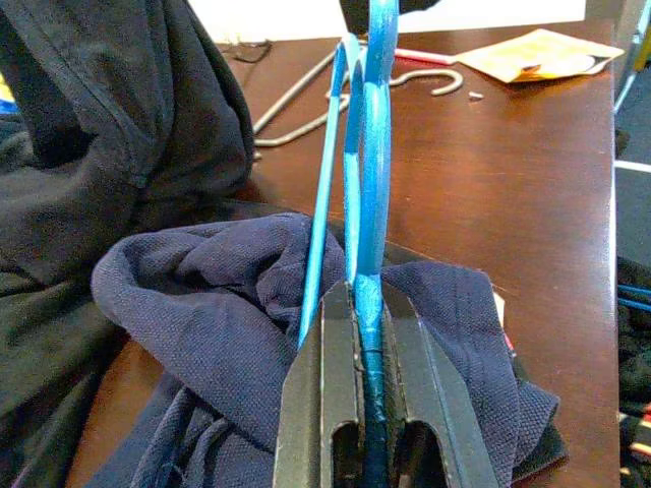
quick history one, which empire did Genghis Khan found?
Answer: The Mongol Empire
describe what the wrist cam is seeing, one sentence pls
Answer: A dark gripper is holding a blue hanger-like object over a brown wooden table with navy and black clothing on it, with white hangers and a yellow-orange packet farther back.
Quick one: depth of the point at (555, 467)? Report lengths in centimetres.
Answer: ~14.7 cm
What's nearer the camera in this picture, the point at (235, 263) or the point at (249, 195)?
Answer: the point at (235, 263)
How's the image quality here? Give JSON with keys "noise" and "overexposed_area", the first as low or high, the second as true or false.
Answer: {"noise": "high", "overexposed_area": true}
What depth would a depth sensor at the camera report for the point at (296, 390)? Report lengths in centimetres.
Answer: ~7.3 cm
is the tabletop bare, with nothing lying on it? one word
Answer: No
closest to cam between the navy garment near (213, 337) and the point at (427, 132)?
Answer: the navy garment near (213, 337)
